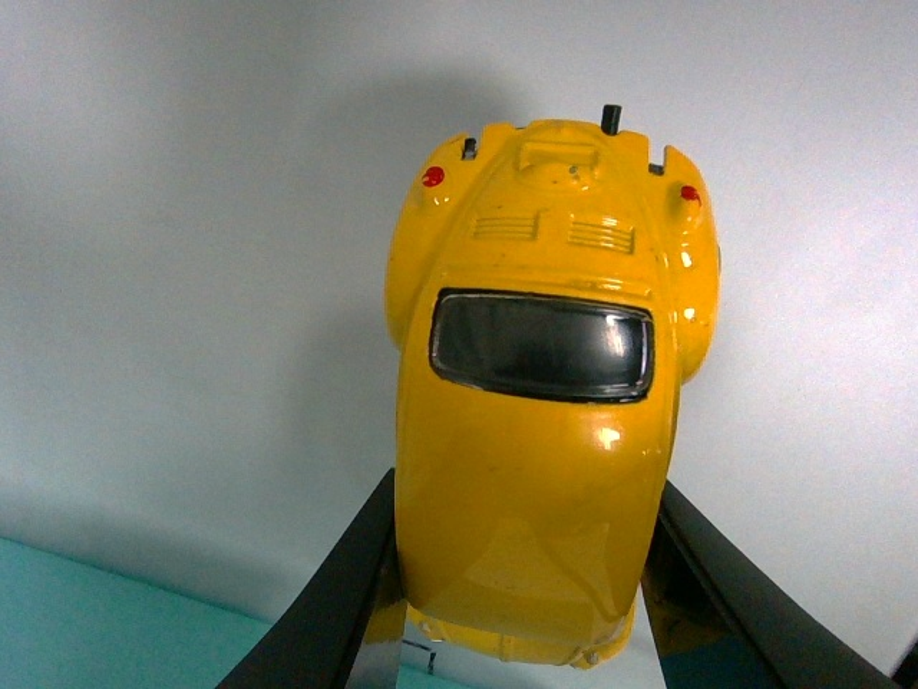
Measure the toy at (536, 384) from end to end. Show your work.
Physical span ~ 7.7 cm
Endpoints: (491, 655), (580, 122)
Apparent span = sqrt((580 - 491)**2 + (655 - 122)**2) = 540 px
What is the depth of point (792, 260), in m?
0.126
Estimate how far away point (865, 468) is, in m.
0.140
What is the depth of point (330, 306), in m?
0.148
